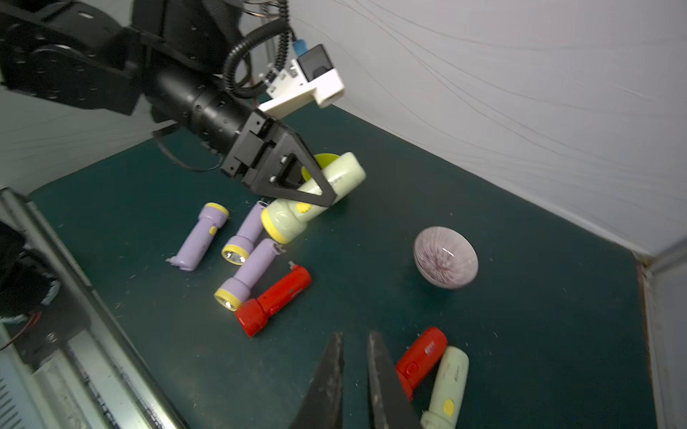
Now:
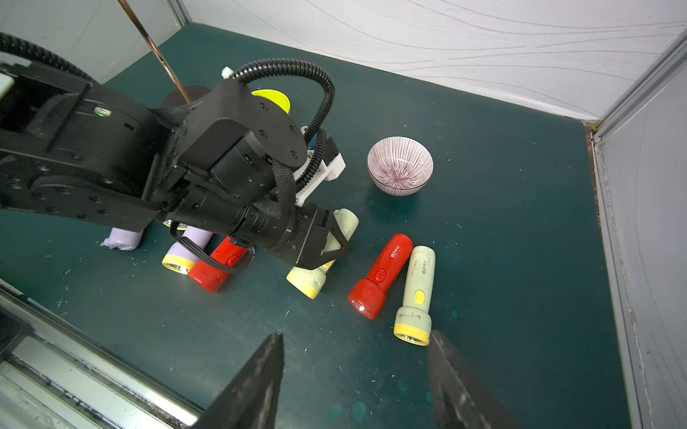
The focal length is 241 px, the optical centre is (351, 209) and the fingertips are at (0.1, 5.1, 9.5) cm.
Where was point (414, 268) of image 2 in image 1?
[447, 371]
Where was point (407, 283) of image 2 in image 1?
[436, 386]
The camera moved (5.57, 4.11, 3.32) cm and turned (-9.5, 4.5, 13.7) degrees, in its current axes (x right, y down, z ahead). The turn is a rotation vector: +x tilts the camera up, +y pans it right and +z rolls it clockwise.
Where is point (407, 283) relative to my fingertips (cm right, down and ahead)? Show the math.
Same point in image 1: (436, 386)
Lens distortion: small
Corrected for the turn = (436, 386) rotated by (9.5, -4.5, -13.7) degrees = (439, 308)
Parallax in x = 439 - 407 = 32 px
Pixels from centre = 439 - 351 = 88 px
Depth = (focal length · move right - pixels from centre · move ahead) / parallax = (241 · 5.57 - 88 · 3.32) / 32 = (1342.37 - 292.16) / 32 = 1050.21 / 32 = 32.8 cm
Right of the camera ≈ 7.5 cm
Down from the camera ≈ 9.4 cm
From the fingertips = (right, down, depth) - fingertips = (7.5, 9.4, 32.8) - (0.1, 5.1, 9.5) = (7.4, 4.3, 23.3) cm
Between the fingers? no
